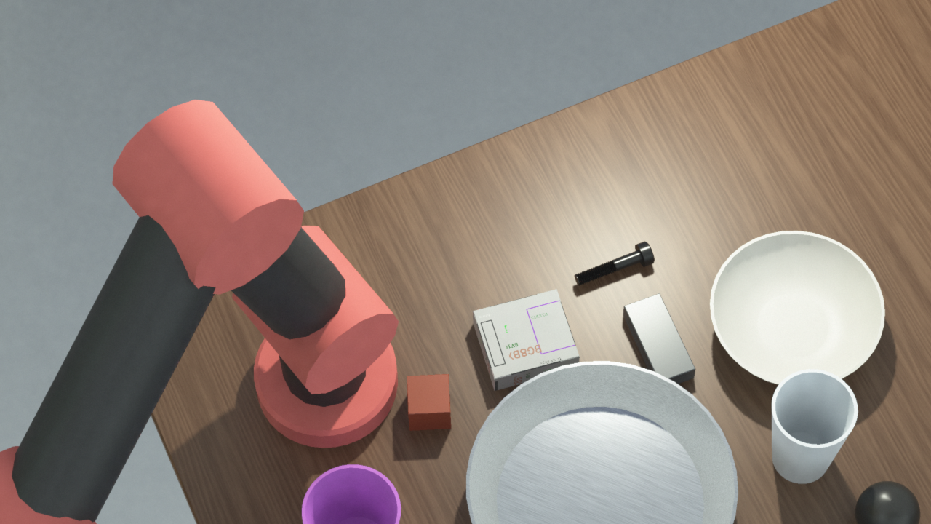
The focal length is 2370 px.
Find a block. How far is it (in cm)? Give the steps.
Pixel: (658, 339)
Endpoints: (640, 301), (678, 382)
Apparent size = sqrt((678 - 640)^2 + (382 - 301)^2) = 89 px
Physical size: about 8.6 cm
Depth = focal length * physical size / apparent size = 2370 * 8.6 / 89 = 229.0 cm
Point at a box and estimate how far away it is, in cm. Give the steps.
Pixel: (524, 338)
Endpoints: (482, 352), (568, 324)
Apparent size = sqrt((568 - 482)^2 + (352 - 324)^2) = 90 px
Physical size: about 8.4 cm
Depth = focal length * physical size / apparent size = 2370 * 8.4 / 90 = 221.2 cm
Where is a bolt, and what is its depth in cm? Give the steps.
Pixel: (618, 263)
Endpoints: (575, 280), (652, 251)
Apparent size = sqrt((652 - 575)^2 + (280 - 251)^2) = 82 px
Physical size: about 7.7 cm
Depth = focal length * physical size / apparent size = 2370 * 7.7 / 82 = 222.5 cm
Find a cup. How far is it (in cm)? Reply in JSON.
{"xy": [810, 421], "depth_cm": 213.1}
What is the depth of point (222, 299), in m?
2.23
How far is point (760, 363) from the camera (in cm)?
217.5
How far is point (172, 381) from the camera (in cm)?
218.8
